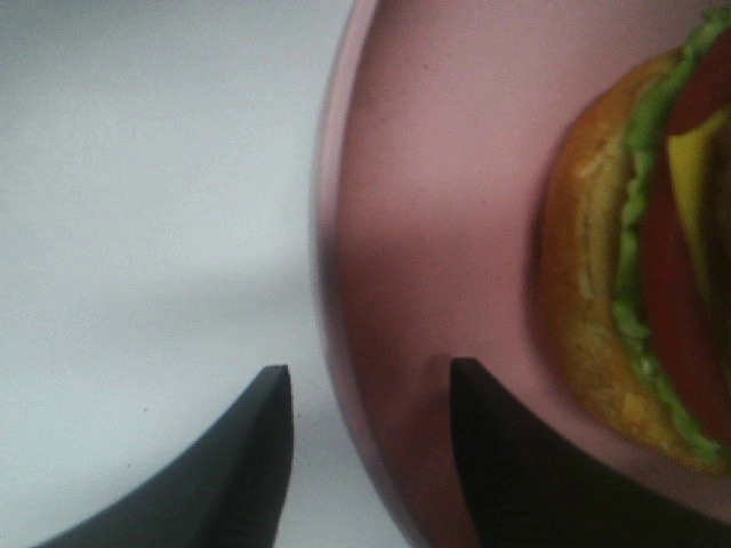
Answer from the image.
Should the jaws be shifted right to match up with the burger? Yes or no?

Yes.

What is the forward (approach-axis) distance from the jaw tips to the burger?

1.1 cm.

